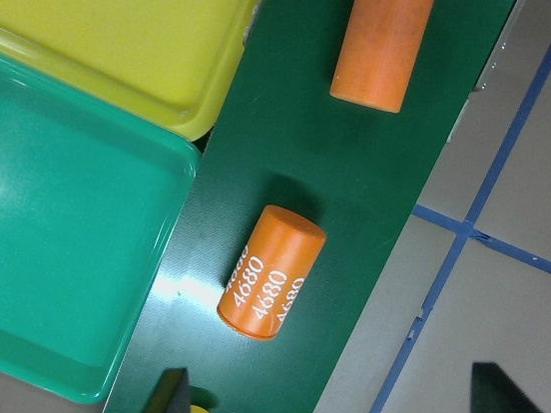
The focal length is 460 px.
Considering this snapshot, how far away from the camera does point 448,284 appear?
40.7 centimetres

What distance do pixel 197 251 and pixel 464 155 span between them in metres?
0.234

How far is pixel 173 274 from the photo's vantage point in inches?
13.34

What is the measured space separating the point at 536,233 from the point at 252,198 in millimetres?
256

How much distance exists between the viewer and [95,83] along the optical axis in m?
0.367

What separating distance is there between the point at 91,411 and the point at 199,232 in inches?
9.37

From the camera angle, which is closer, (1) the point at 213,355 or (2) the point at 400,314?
(1) the point at 213,355

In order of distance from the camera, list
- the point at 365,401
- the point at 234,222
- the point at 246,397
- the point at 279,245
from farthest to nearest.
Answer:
the point at 365,401 > the point at 246,397 > the point at 234,222 > the point at 279,245

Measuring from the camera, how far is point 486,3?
0.296 m

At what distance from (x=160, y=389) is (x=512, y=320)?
1.239ft

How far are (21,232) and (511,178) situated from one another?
421mm

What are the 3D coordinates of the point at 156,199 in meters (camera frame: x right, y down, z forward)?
(-0.100, -0.006, 0.393)

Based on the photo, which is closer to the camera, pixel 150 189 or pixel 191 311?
pixel 191 311

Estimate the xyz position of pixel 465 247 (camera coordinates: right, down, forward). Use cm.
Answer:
(16.7, 3.6, 40.0)

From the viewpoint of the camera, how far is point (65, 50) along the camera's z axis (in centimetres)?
37.4

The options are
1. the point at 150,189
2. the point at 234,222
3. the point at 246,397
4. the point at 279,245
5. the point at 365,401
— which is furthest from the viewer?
the point at 365,401

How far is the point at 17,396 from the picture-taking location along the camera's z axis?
436 mm

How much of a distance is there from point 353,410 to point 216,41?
1.149 ft

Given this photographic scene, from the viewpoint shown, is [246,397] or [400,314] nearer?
[246,397]

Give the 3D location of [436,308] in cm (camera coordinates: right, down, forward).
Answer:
(14.5, 9.2, 41.1)

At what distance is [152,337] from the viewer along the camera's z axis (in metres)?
0.347

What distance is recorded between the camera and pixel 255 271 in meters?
0.304

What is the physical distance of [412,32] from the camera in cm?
26.1
